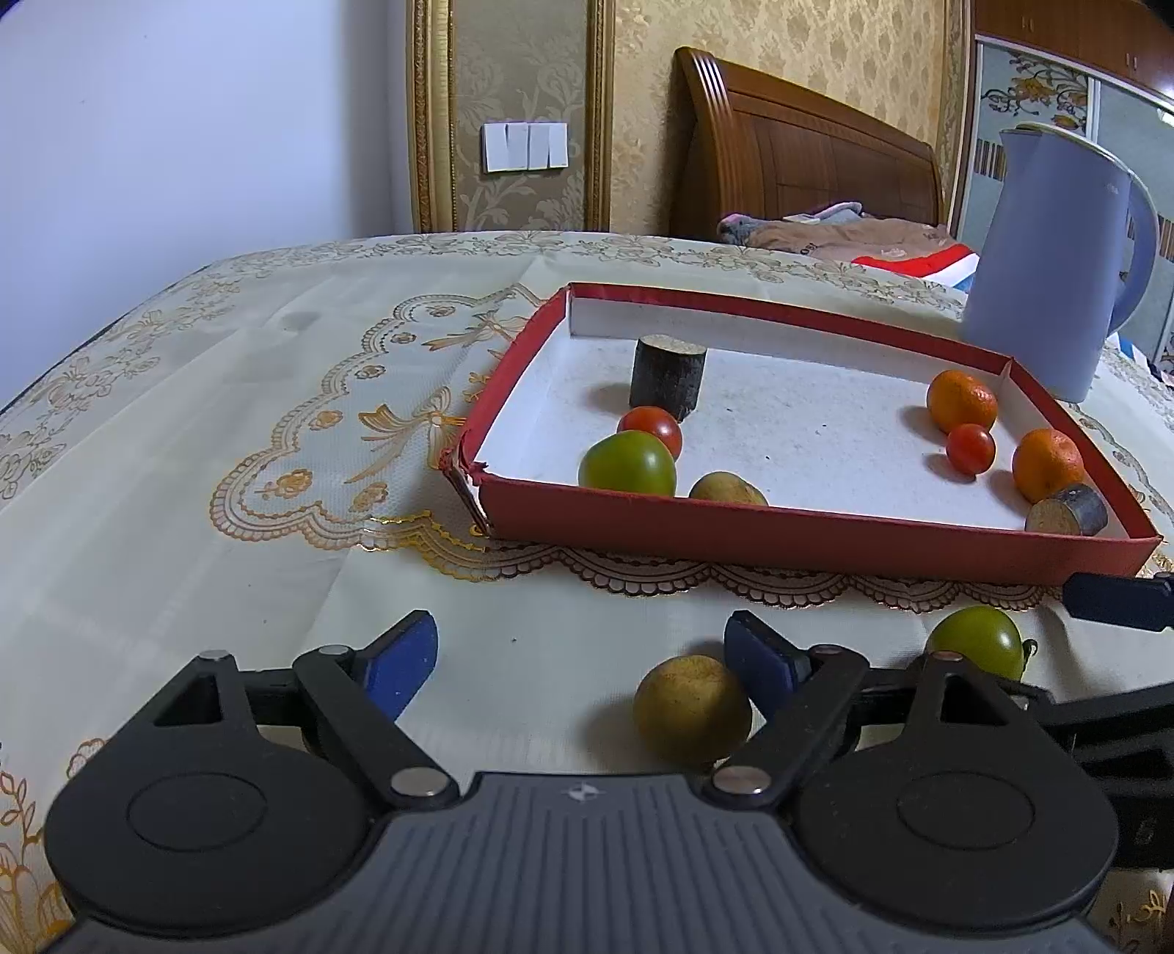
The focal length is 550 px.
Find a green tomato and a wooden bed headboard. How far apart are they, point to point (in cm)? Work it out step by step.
Green tomato: pixel (633, 461), depth ≈ 18.3 cm
Wooden bed headboard: pixel (772, 150), depth ≈ 112.5 cm
Offset in the image plane ≈ 94.9 cm
Depth offset = 112.5 - 18.3 = 94.2 cm
Total distance = sqrt(offset in the image plane^2 + depth offset^2) = sqrt(94.9^2 + 94.2^2) = 133.7 cm
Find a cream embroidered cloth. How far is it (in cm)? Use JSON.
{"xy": [226, 475], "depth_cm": 22.0}
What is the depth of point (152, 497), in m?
0.205
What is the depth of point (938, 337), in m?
0.295
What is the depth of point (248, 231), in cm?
68.1
